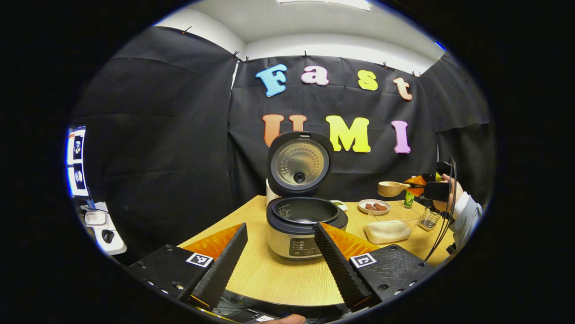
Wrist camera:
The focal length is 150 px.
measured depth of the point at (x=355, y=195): 38 inches
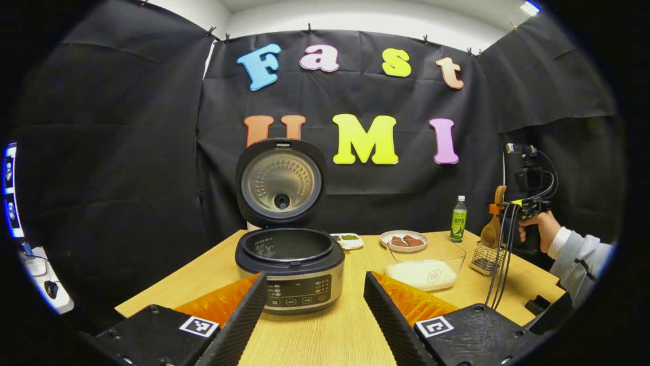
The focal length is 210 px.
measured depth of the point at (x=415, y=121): 42 inches
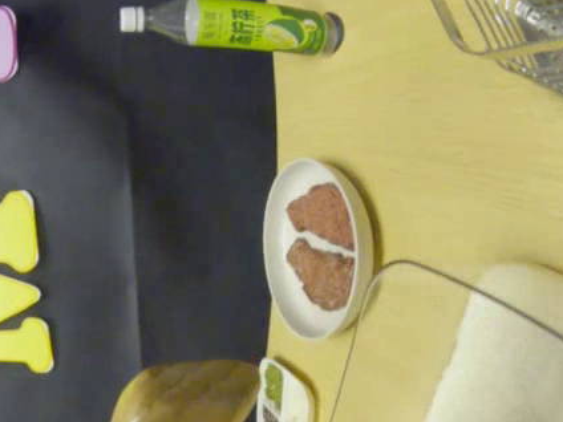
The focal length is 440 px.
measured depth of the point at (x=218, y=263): 29 inches
